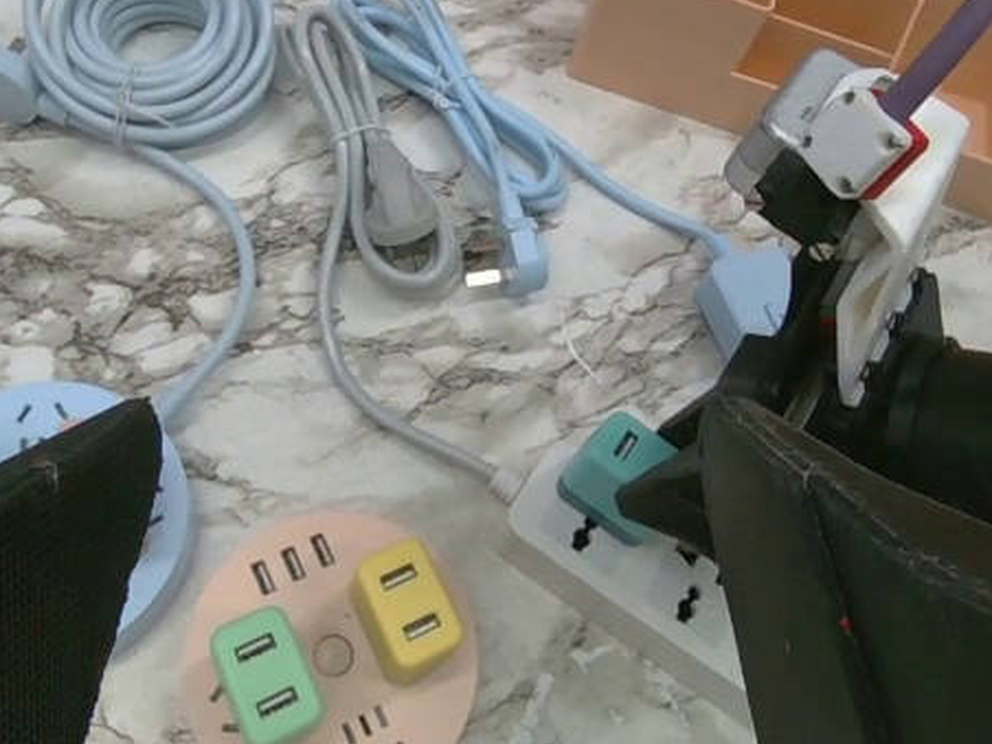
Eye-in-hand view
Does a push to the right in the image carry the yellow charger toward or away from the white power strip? toward
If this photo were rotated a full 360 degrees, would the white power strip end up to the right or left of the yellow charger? right
